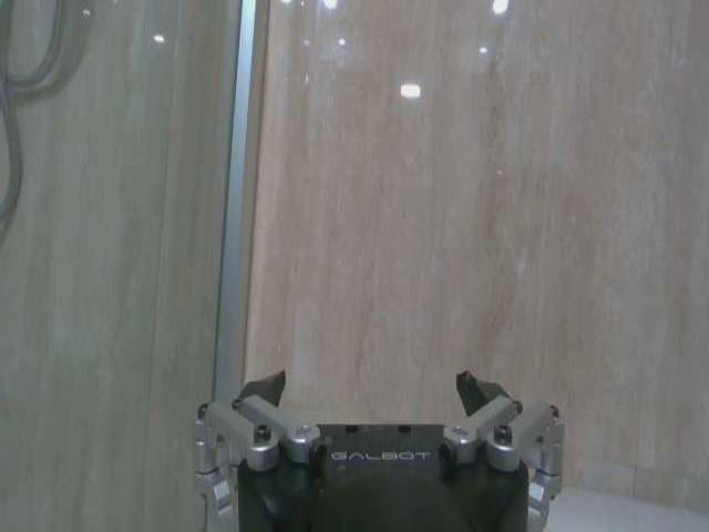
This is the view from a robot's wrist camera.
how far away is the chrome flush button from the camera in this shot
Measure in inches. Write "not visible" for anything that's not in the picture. not visible
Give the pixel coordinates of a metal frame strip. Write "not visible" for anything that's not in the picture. column 234, row 223
